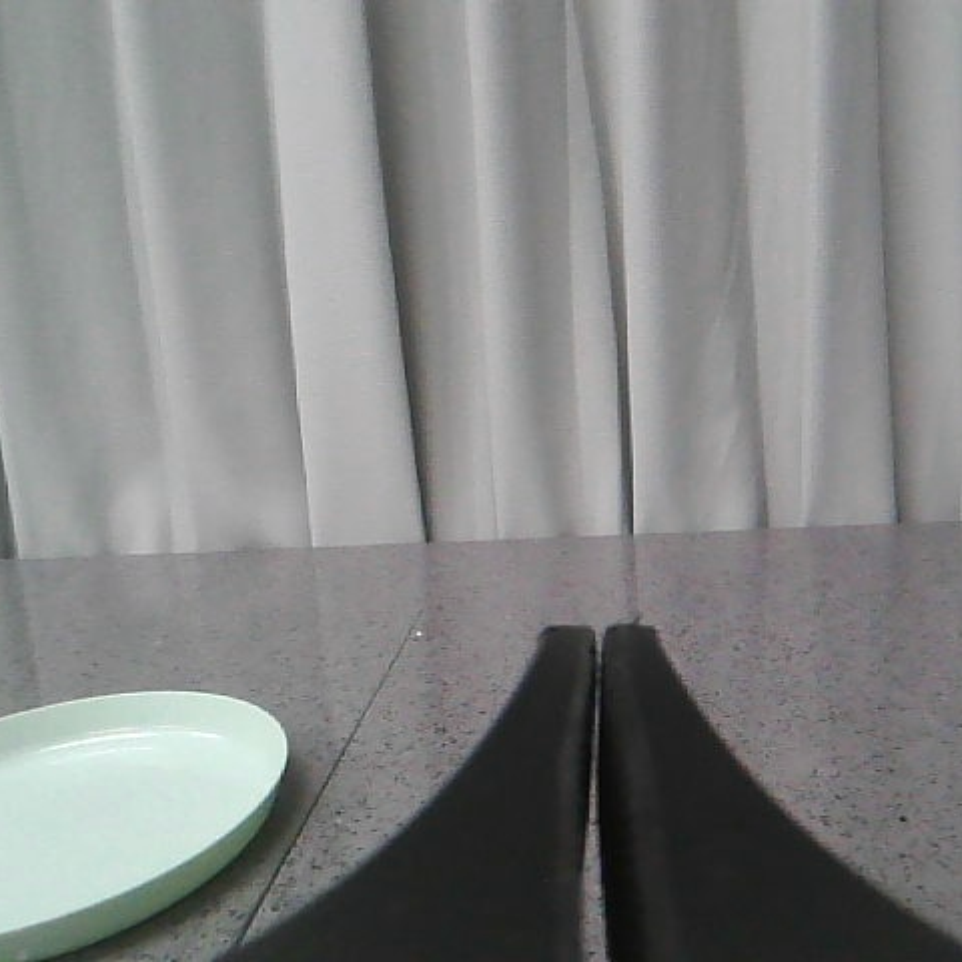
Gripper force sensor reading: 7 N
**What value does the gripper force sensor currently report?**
The gripper force sensor reports a value of 7 N.

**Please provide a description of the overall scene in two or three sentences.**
A pale green, shallow round dish rests on a speckled, greyish surface at the lower left, beside a thin dark line running across the surface. Two dark gripper fingers extend into view from the bottom of the image. Light grey curtains hang in vertical folds across the background.

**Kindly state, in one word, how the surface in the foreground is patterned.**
Speckled

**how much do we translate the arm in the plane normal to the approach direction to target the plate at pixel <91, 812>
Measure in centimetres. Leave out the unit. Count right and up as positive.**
[-21, -23]

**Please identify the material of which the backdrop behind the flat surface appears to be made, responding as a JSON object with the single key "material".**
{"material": "fabric"}

